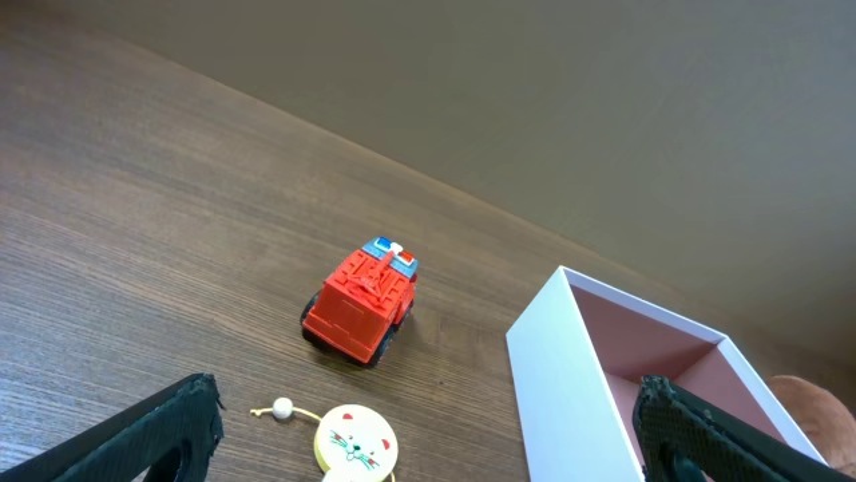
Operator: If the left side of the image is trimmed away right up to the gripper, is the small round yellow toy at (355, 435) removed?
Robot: Yes
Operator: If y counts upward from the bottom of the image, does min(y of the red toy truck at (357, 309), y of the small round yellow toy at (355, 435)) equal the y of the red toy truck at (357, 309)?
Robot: No
